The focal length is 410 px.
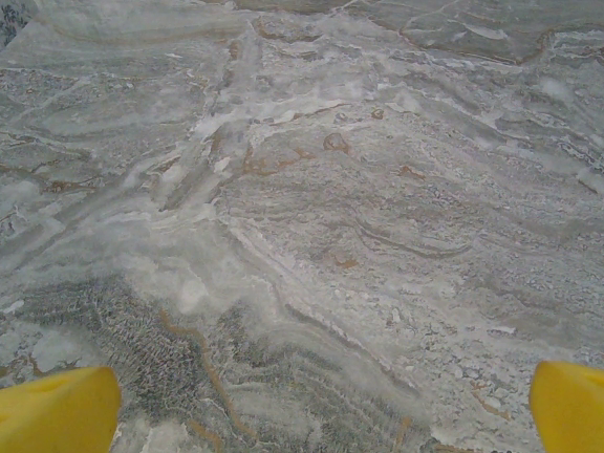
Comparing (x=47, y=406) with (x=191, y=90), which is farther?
(x=191, y=90)

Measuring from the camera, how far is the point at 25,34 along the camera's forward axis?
305 mm

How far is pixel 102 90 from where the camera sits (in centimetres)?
26.0

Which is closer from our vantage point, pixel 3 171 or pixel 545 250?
pixel 545 250

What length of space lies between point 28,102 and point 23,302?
145mm

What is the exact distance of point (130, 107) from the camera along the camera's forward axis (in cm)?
24.9

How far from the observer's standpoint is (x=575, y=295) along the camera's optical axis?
0.534 feet

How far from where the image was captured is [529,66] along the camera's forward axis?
0.257 m

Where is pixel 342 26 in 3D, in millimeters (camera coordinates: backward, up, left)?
(-294, 142, -29)

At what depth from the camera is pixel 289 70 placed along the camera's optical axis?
26.4cm

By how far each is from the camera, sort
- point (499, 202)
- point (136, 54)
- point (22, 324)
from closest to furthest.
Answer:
1. point (22, 324)
2. point (499, 202)
3. point (136, 54)

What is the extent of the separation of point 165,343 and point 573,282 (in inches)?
6.59

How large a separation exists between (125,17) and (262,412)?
30.5 cm

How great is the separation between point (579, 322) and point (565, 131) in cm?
11.7

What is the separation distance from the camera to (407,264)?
0.575ft

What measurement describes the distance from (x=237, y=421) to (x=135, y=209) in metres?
0.112

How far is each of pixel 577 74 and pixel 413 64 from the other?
10.1 cm

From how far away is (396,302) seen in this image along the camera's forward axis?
0.541ft

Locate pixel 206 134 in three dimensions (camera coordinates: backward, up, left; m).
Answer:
(-0.231, 0.051, 0.053)

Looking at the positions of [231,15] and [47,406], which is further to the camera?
[231,15]

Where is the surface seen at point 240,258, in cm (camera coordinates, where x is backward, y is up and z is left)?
(-18.1, -1.4, 2.7)

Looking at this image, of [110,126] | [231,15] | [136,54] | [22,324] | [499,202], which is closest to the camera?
[22,324]

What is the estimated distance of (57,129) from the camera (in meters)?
0.240
